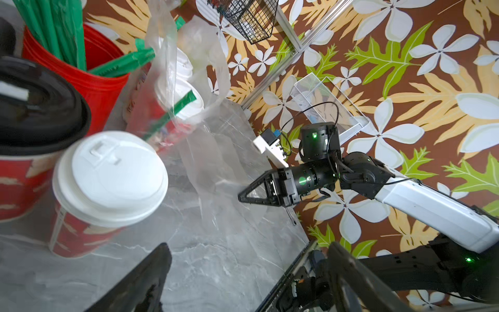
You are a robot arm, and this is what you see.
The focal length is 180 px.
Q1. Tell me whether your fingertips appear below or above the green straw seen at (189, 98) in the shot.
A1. below

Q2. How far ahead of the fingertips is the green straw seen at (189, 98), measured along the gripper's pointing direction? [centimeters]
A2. 19.3 centimeters

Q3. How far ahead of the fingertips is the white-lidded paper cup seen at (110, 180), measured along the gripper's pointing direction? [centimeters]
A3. 6.1 centimeters

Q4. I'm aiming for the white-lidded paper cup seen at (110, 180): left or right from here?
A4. left

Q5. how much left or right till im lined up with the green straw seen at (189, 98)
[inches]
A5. 3.3 inches left

